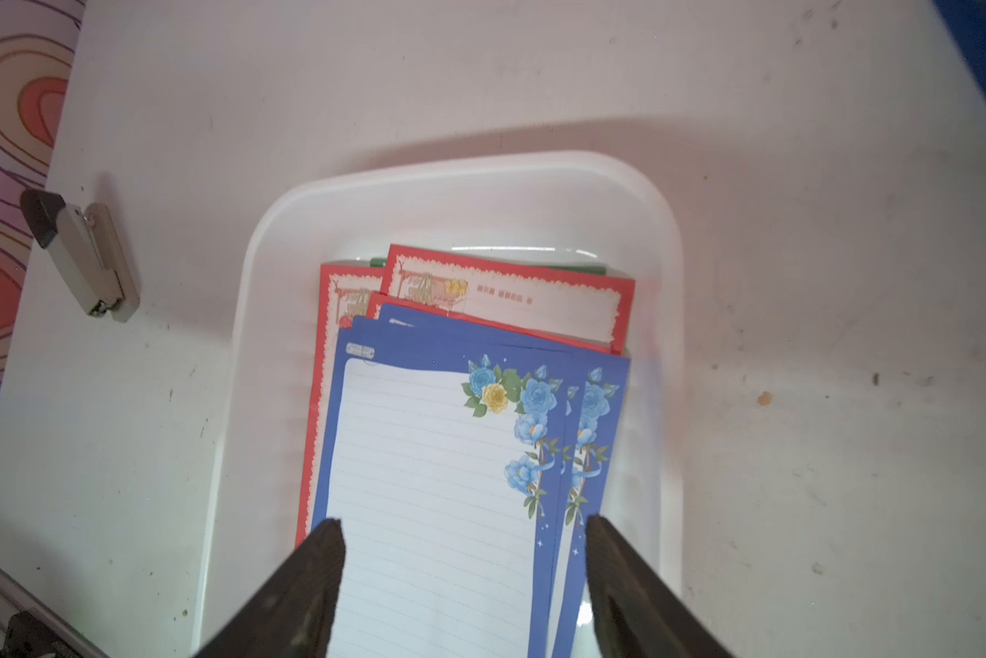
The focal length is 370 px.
In this image, the depth of the stationery paper at (574,305) is roughly 23 cm.
In the photo, the stationery paper at (574,305) is found to the right of the gripper.
